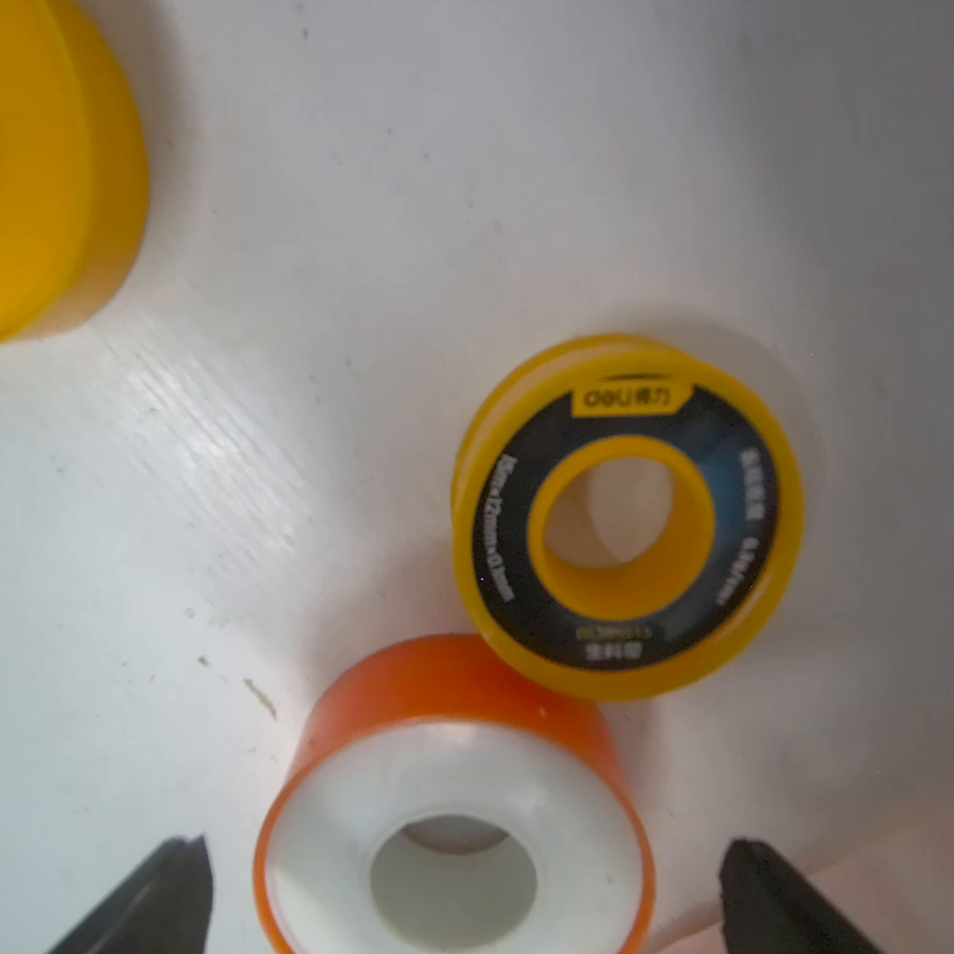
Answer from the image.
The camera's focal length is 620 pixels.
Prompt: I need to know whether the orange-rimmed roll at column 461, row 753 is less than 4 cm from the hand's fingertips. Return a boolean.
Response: true

